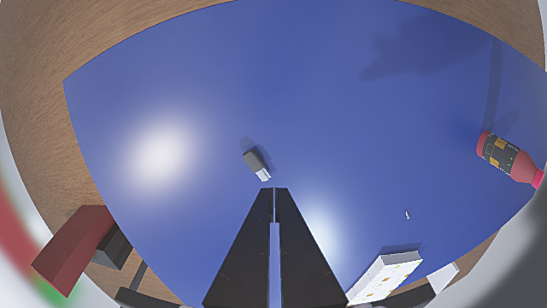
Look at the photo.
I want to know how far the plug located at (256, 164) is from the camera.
About 8.3 in

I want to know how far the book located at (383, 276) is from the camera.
About 12.0 in

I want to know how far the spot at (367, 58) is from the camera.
About 6.9 in

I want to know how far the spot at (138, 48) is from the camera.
About 6.4 in

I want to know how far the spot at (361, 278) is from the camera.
About 13.5 in

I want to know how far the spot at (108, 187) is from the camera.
About 9.4 in

